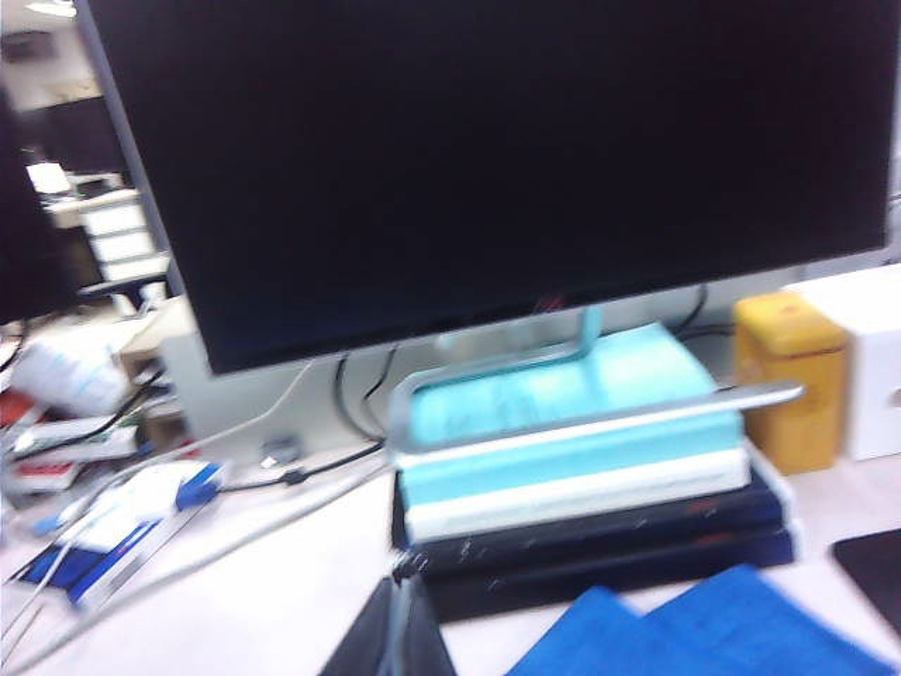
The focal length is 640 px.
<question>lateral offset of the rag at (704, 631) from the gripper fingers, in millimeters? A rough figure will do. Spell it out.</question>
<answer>one hundred sixty-five millimetres right</answer>
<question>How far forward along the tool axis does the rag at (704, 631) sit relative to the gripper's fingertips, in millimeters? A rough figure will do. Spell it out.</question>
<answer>one hundred ninety-eight millimetres</answer>
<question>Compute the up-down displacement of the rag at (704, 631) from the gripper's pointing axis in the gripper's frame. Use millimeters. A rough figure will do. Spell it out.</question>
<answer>three hundred two millimetres down</answer>
